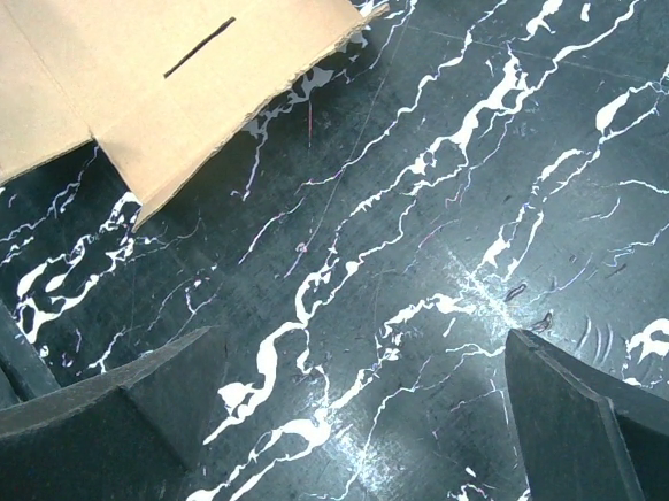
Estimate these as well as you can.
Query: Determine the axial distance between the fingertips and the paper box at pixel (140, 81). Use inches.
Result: 9.0
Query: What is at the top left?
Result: A piece of brown cardboard
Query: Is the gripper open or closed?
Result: The gripper is open.
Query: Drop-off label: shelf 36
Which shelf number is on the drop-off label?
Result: Shelf 36
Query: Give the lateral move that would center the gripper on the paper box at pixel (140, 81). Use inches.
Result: left 5.9
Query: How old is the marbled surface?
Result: I can't tell its age from the photo.
